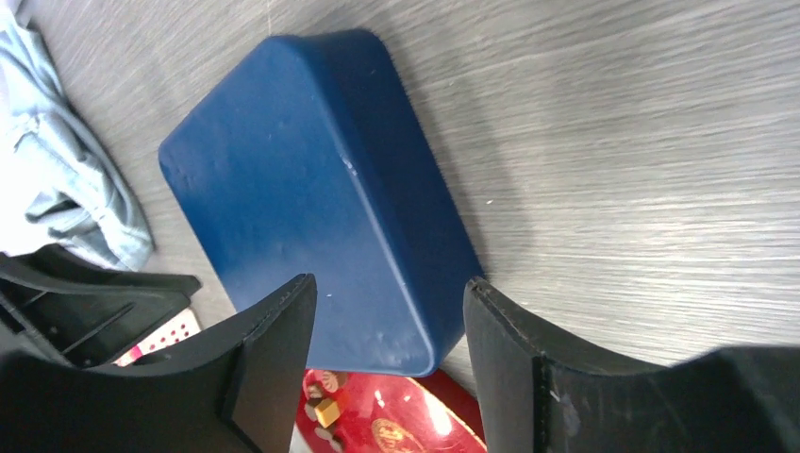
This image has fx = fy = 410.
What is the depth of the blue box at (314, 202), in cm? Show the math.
Actual span ~ 17.8 cm
Opposite edges: (249, 54), (391, 373)
Apparent span = sqrt((391 - 249)**2 + (373 - 54)**2) = 349 px
Depth = focal length * actual span / apparent span = 410 * 17.8 / 349 = 20.9 cm
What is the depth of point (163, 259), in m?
0.585
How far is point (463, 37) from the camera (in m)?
0.189
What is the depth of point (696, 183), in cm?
16.0
